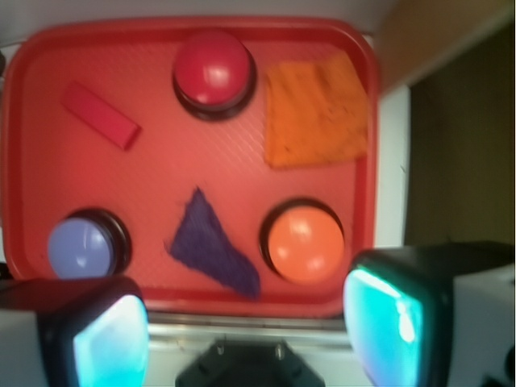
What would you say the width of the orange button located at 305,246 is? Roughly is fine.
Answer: 7 cm or so.
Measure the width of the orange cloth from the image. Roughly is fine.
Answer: 9 cm wide.
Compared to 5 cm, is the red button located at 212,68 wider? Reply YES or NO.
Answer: YES.
